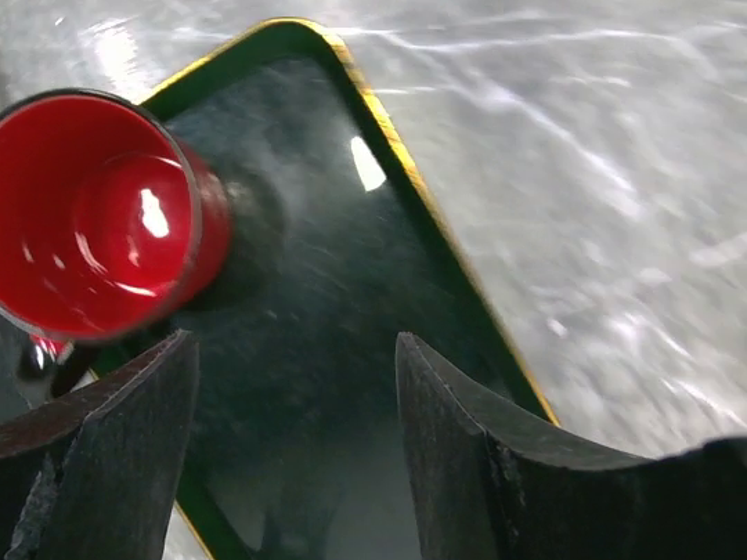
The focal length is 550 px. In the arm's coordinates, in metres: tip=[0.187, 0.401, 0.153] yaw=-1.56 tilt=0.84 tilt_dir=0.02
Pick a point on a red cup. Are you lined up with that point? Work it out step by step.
Red cup: pixel (93, 220)
Spot straight below the gripper: (310, 307)
Gap right in the image ≈ -0.107 m
Gap up in the image ≈ 0.044 m
Image right, in the arm's axes = (cos(yaw), sin(yaw)) = (cos(-1.56), sin(-1.56)) = (0.011, -1.000)
Image up, in the arm's axes = (-sin(yaw), cos(yaw)) = (1.000, 0.011)
Move = gap right * image right + gap up * image up = -0.107 * (0.011, -1.000) + 0.044 * (1.000, 0.011) = (0.043, 0.107) m
New position = tip + move = (0.187, 0.401) + (0.043, 0.107) = (0.230, 0.508) m
Length of the move = sqrt(0.043^2 + 0.107^2) = 0.115 m
Lined up (within 0.02 m)? 0.115 >= 0.02, so no
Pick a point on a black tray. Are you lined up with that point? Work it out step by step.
Black tray: pixel (296, 497)
Spot straight below the gripper: (310, 307)
Gap right in the image ≈ -0.008 m
Gap up in the image ≈ -0.102 m
Image right, in the arm's axes = (cos(yaw), sin(yaw)) = (cos(-1.56), sin(-1.56)) = (0.011, -1.000)
Image up, in the arm's axes = (-sin(yaw), cos(yaw)) = (1.000, 0.011)
Move = gap right * image right + gap up * image up = -0.008 * (0.011, -1.000) + (-0.102) * (1.000, 0.011) = (-0.102, 0.007) m
New position = tip + move = (0.187, 0.401) + (-0.102, 0.007) = (0.085, 0.408) m
Length of the move = sqrt((-0.102)^2 + 0.007^2) = 0.102 m
Lined up (within 0.02 m)? 0.102 >= 0.02, so no
